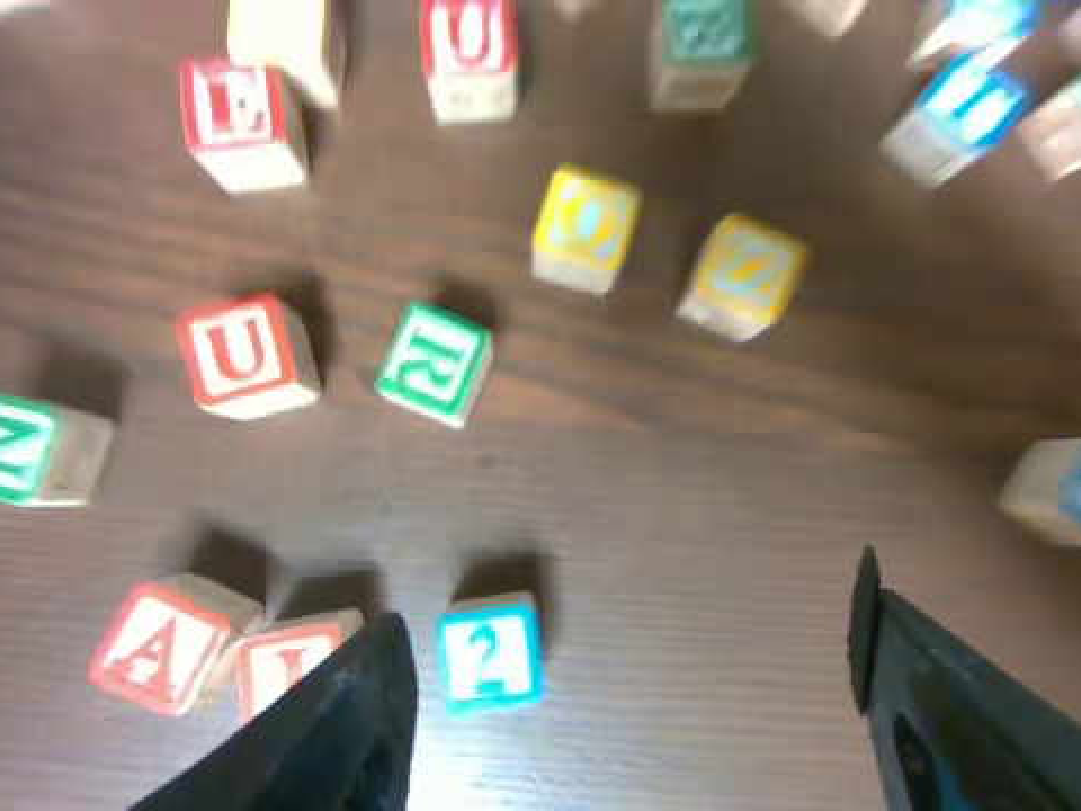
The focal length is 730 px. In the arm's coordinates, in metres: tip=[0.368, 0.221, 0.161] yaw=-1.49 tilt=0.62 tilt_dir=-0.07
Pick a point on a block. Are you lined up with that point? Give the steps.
Block: at (438, 359)
Spot straight below the gripper: (568, 589)
Offset right in the image: about -0.044 m
Offset up in the image: about 0.073 m
Image right, in the arm's axes = (cos(yaw), sin(yaw)) = (cos(-1.49), sin(-1.49)) = (0.081, -0.997)
Image up, in the arm's axes = (-sin(yaw), cos(yaw)) = (0.997, 0.081)
Move = offset right * image right + offset up * image up = -0.044 * (0.081, -0.997) + 0.073 * (0.997, 0.081) = (0.069, 0.050) m
Goal = tip + move = (0.368, 0.221) + (0.069, 0.050) = (0.437, 0.271) m
Length of the move = sqrt(0.069^2 + 0.050^2) = 0.085 m
Lined up (within 0.02 m)? 0.085 >= 0.02, so no
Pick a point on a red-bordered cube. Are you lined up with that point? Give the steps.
Red-bordered cube: at (469, 55)
Spot straight below the gripper: (568, 589)
Offset right in the image: about -0.039 m
Offset up in the image: about 0.178 m
Image right, in the arm's axes = (cos(yaw), sin(yaw)) = (cos(-1.49), sin(-1.49)) = (0.081, -0.997)
Image up, in the arm's axes = (-sin(yaw), cos(yaw)) = (0.997, 0.081)
Move = offset right * image right + offset up * image up = -0.039 * (0.081, -0.997) + 0.178 * (0.997, 0.081) = (0.174, 0.053) m
Goal = tip + move = (0.368, 0.221) + (0.174, 0.053) = (0.542, 0.274) m
Length of the move = sqrt(0.174^2 + 0.053^2) = 0.182 m
Lined up (within 0.02 m)? 0.182 >= 0.02, so no
